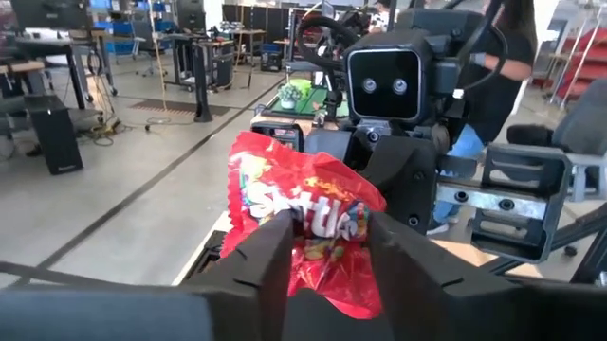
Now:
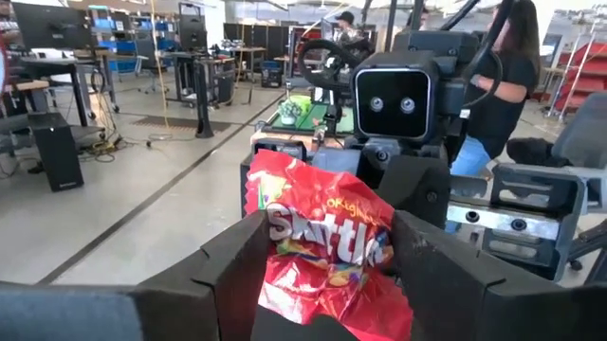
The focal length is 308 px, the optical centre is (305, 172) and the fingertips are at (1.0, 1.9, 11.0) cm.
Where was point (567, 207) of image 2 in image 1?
[555, 187]
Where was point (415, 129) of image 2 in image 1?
[408, 110]
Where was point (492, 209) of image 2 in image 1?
[482, 190]
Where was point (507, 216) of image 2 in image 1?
[496, 196]
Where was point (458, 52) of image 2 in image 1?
[462, 32]
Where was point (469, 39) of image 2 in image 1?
[474, 18]
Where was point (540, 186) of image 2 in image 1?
[530, 166]
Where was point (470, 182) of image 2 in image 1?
[462, 163]
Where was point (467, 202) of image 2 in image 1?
[457, 182]
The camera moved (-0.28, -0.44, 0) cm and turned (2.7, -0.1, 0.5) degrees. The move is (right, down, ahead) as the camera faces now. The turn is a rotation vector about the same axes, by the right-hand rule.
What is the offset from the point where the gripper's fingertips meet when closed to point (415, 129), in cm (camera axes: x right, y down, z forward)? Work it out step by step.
Same point in image 1: (408, 110)
Lens distortion: small
Corrected for the turn = (408, 110) rotated by (-2.7, 0.1, -0.5) degrees = (407, 124)
Shift in x = 407 − 415 = -8 px, too small to triangulate
Estimated depth ≈ 18.3 cm
Right of the camera = (x − centre x) × depth ÷ focal length = (415 − 305) × 18.3 ÷ 308 = 6.5 cm
Down from the camera = (y − centre y) × depth ÷ focal length = (129 − 172) × 18.3 ÷ 308 = -2.6 cm
From the fingertips = (right, down, depth) − fingertips = (6.5, -2.6, 18.3) − (1.0, 1.9, 11.0) = (5.5, -4.5, 7.3) cm
Is that point where the fingertips would close? no
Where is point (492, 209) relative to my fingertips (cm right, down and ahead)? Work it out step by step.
Same point in image 1: (482, 190)
Lens distortion: small
Corrected for the turn = (482, 190) rotated by (-2.7, 0.1, -0.5) degrees = (484, 203)
Shift in x = 484 − 492 = -8 px, too small to triangulate
Estimated depth ≈ 16.2 cm
Right of the camera ≈ 10.0 cm
Down from the camera ≈ 2.0 cm
From the fingertips = (right, down, depth) − fingertips = (10.0, 2.0, 16.2) − (1.0, 1.9, 11.0) = (9.0, 0.1, 5.2) cm
Is that point where the fingertips would close? no
